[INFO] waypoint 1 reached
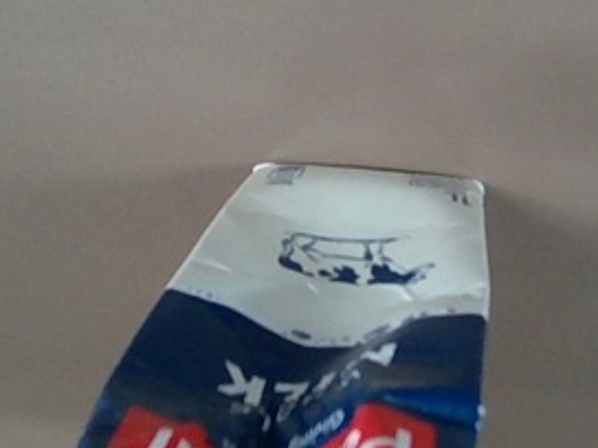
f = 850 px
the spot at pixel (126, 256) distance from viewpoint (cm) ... 30.2
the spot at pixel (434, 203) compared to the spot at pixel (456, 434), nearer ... spot at pixel (456, 434)
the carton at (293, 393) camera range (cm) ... 15.2
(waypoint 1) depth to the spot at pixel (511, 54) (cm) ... 25.6
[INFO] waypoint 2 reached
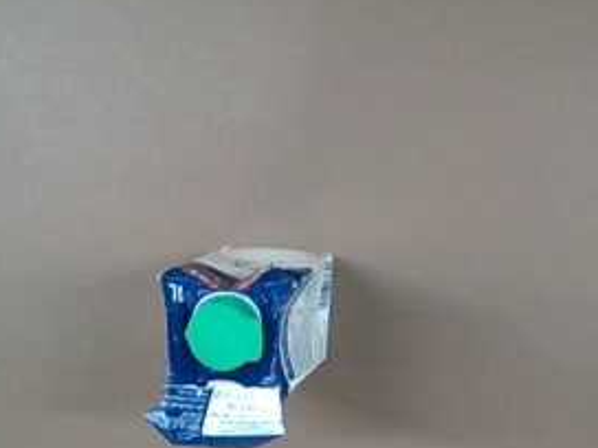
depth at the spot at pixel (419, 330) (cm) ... 55.9
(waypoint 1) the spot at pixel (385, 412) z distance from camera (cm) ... 13.9
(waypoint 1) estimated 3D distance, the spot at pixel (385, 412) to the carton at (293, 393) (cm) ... 2.0
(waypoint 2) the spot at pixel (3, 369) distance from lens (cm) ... 59.3
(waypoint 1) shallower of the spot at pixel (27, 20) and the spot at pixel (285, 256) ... spot at pixel (285, 256)
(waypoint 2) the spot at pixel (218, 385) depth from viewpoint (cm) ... 37.5
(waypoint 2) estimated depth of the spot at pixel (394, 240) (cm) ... 55.9
